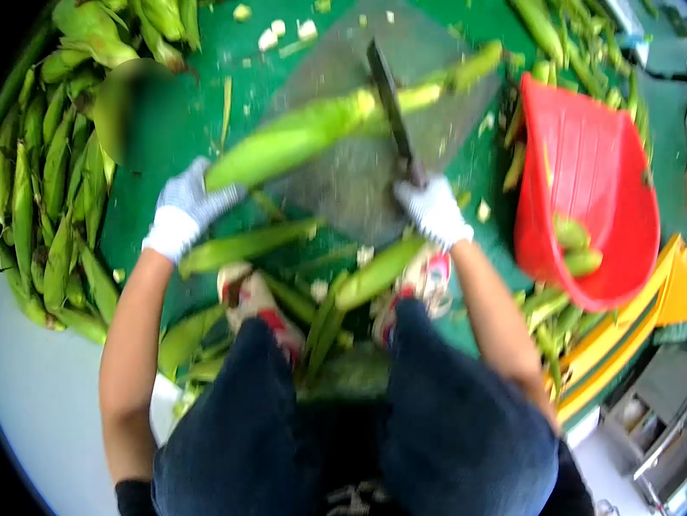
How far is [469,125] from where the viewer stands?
0.40 meters

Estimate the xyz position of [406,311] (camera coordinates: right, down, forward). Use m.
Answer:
(0.083, 0.071, 0.340)

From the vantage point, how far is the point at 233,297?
0.44 m

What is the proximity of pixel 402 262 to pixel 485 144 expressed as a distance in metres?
0.29

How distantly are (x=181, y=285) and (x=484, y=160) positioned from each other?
0.66 m

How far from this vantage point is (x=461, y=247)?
313mm

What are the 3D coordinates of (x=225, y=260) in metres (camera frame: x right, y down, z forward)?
(-0.210, 0.004, 0.438)

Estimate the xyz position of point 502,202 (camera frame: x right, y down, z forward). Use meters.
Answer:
(0.331, -0.119, 0.476)

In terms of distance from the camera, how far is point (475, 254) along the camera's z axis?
30.2 centimetres

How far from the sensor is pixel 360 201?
0.43 meters

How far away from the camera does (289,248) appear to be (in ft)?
1.52

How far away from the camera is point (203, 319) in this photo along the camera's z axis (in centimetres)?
43.5

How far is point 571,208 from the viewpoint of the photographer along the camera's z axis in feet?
1.48

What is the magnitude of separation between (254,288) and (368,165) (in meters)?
0.29

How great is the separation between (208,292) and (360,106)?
0.44 metres

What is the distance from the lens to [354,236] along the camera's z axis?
0.45 metres

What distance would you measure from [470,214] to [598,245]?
0.48 meters
